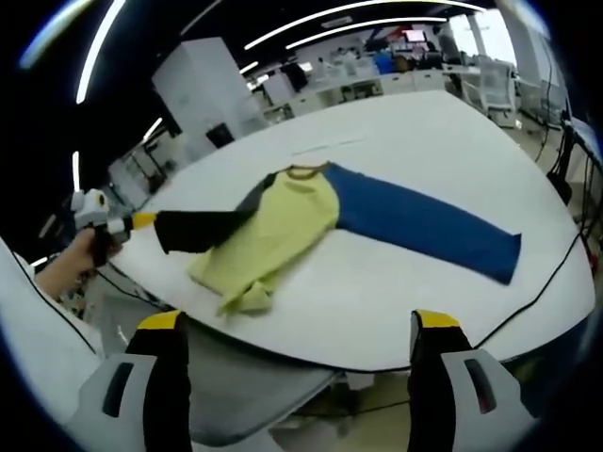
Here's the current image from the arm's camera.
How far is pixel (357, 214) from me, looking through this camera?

328 millimeters

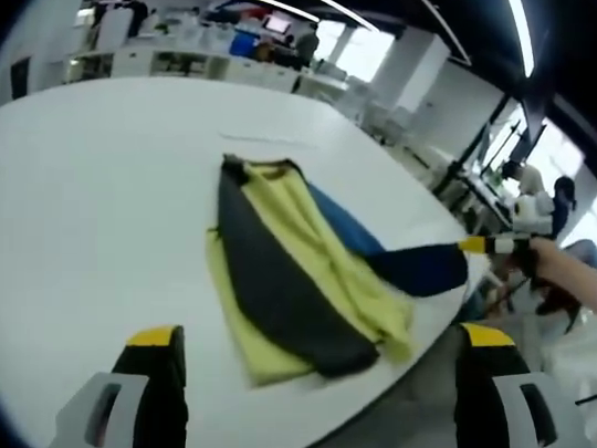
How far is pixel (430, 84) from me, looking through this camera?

3442 millimeters

